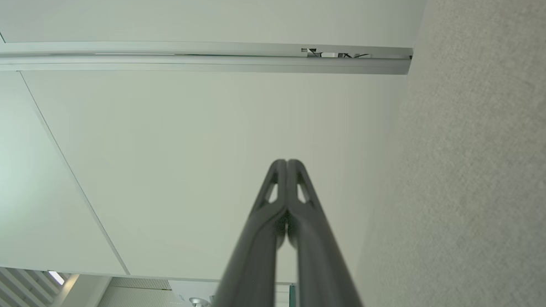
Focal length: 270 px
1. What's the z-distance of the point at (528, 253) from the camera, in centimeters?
Looking through the camera, the point at (528, 253) is about 15.2 cm away.
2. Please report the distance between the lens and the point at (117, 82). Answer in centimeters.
The point at (117, 82) is at a depth of 75.0 cm.
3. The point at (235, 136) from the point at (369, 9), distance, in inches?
From the point at (235, 136) to the point at (369, 9) it is 18.9 in.
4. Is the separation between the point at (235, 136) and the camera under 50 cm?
no
